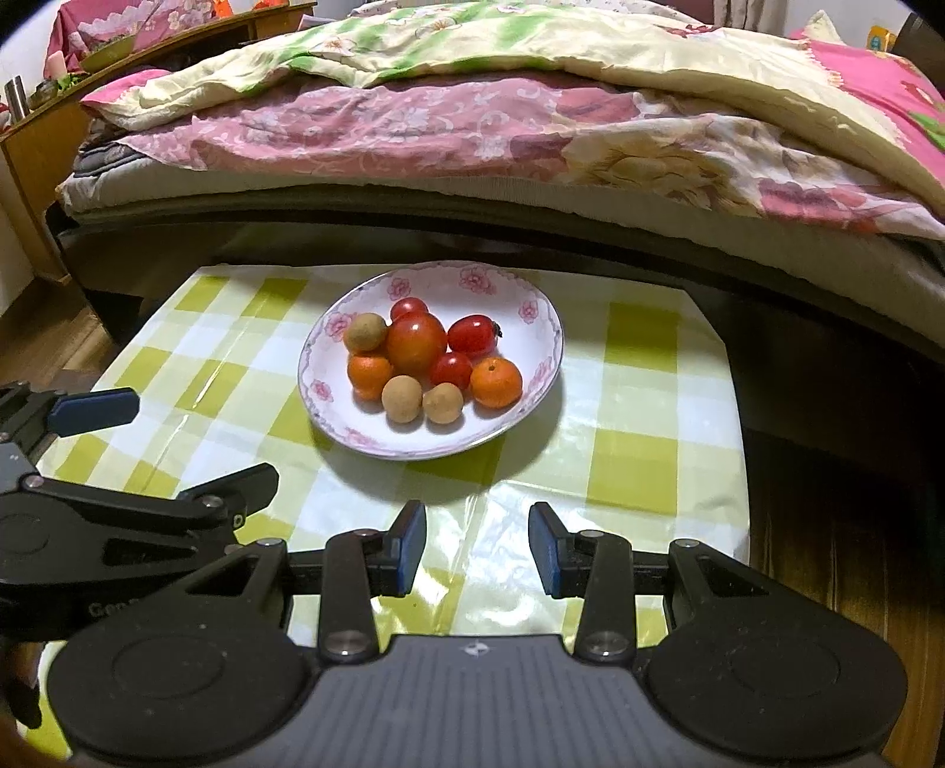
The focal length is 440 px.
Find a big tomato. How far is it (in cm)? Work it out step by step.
Pixel: (416, 342)
Edge pixels: (409, 375), (422, 313)
Span in the image = sqrt((422 - 409)**2 + (375 - 313)**2) = 63 px
True span ~ 4.2 cm
Depth = focal length * true span / span in the image = 440 * 4.2 / 63 = 29.3 cm
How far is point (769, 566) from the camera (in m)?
0.45
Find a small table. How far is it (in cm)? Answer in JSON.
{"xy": [638, 384], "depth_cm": 29.3}
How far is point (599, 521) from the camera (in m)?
0.24
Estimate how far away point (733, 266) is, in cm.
27.9
